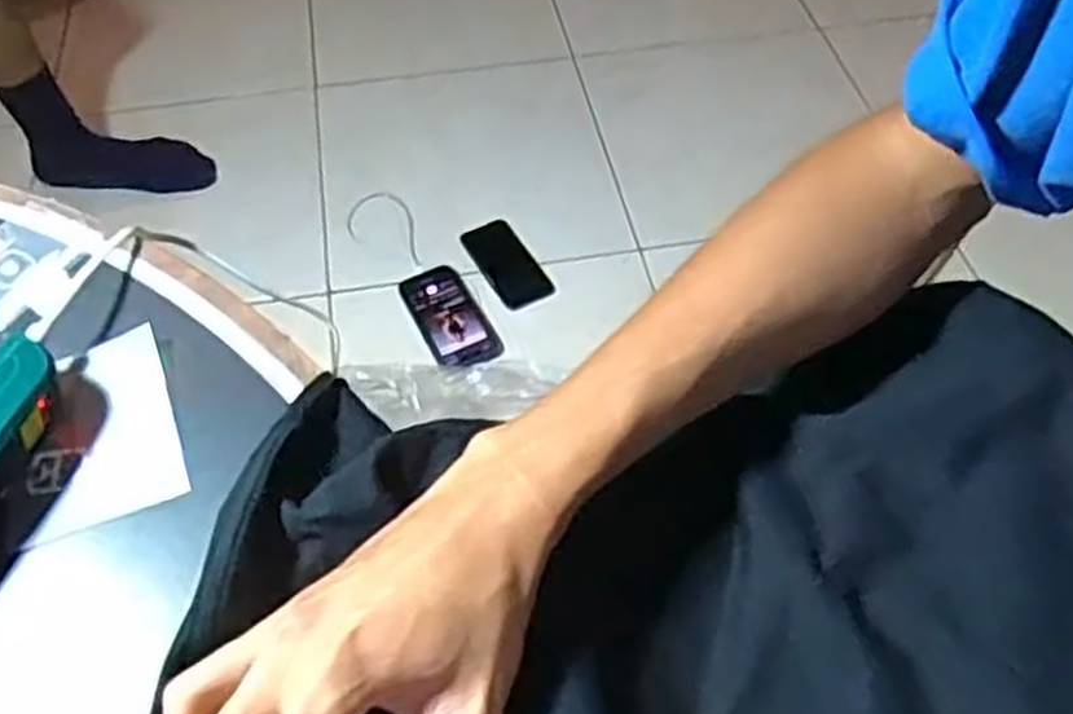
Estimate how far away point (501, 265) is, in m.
1.233
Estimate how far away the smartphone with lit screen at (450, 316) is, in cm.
117.2
